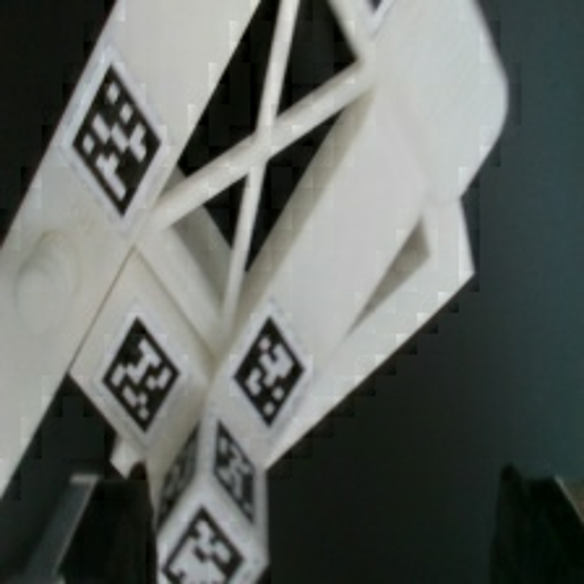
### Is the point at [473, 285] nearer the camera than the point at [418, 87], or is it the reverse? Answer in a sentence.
It looks like the point at [418, 87] is nearer.

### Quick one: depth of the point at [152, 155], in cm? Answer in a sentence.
The camera is 13.6 centimeters from the point at [152, 155].

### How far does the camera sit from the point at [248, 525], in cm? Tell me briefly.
14.0 centimeters, roughly.

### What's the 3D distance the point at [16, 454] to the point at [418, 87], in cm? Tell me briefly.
Roughly 16.5 centimeters.

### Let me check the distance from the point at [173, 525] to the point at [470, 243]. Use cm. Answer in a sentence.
I'd say 20.7 centimeters.

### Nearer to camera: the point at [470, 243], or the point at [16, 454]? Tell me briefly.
Going with the point at [16, 454].

